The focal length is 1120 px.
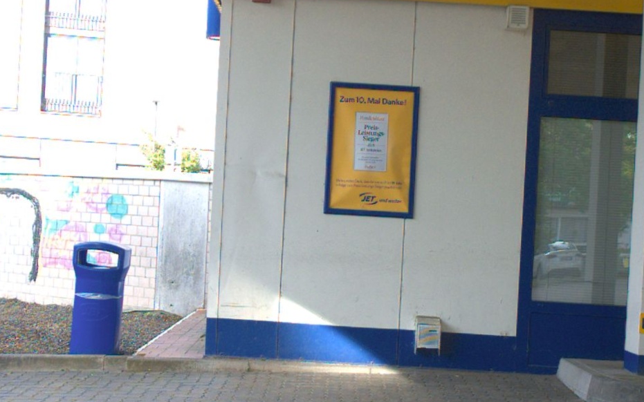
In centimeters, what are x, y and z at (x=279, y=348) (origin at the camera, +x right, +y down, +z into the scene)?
(-36, 117, 924)

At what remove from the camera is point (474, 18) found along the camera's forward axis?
9273 millimetres

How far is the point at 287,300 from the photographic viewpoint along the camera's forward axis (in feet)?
30.3

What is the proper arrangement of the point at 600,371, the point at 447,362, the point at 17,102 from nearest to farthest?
1. the point at 600,371
2. the point at 447,362
3. the point at 17,102

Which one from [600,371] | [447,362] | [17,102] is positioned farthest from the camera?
[17,102]

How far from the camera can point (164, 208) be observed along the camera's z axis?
14.1 meters

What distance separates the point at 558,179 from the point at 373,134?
1595 mm

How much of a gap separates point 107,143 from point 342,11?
31393 mm

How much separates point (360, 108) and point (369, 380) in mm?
2143

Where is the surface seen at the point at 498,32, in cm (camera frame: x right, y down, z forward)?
(147, -133, 931)

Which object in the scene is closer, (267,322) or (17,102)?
(267,322)

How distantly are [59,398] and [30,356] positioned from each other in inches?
50.5

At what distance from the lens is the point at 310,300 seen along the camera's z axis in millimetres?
9231

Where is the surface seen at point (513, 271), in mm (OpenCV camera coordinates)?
(1589, 559, 9254)

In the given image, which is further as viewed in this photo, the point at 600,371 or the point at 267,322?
the point at 267,322

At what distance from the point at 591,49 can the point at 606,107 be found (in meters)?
0.48

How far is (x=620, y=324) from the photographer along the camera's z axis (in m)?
9.27

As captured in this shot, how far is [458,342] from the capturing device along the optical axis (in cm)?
927

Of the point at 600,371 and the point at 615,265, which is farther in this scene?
the point at 615,265

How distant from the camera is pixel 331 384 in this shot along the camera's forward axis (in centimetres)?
874

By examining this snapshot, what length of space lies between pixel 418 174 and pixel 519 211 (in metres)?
0.89

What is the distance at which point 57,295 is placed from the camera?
15.2 meters

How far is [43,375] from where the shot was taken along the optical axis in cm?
901
